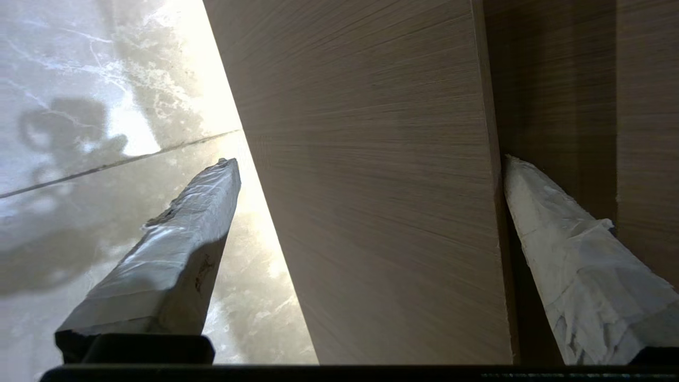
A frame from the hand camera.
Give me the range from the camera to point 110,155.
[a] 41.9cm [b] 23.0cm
[a]
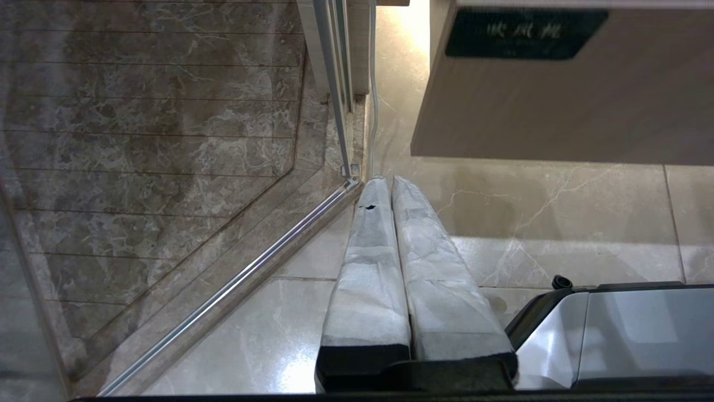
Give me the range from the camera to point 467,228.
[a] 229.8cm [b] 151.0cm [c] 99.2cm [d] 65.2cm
[d]
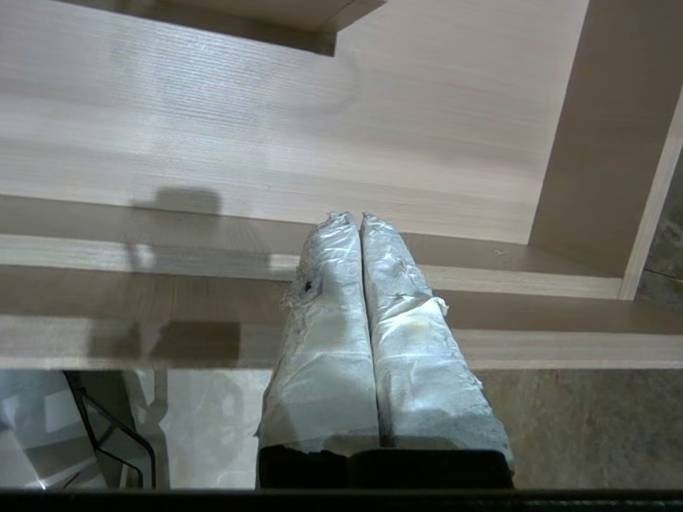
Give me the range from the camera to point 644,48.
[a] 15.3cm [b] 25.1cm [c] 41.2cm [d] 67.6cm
[c]
